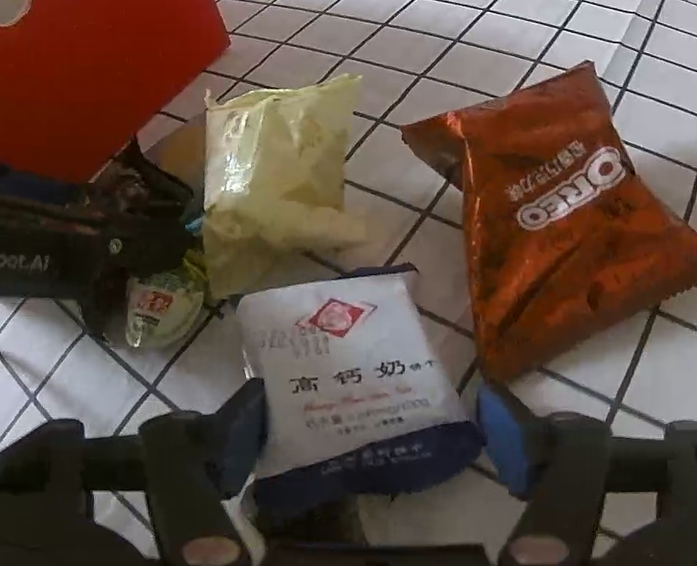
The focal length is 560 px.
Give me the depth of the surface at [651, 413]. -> 0.155 meters.
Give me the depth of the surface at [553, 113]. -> 0.172 meters.
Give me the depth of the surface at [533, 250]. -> 0.165 meters.
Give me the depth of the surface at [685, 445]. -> 0.077 meters.
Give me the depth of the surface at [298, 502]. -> 0.129 meters.
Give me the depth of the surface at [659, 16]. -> 0.268 meters.
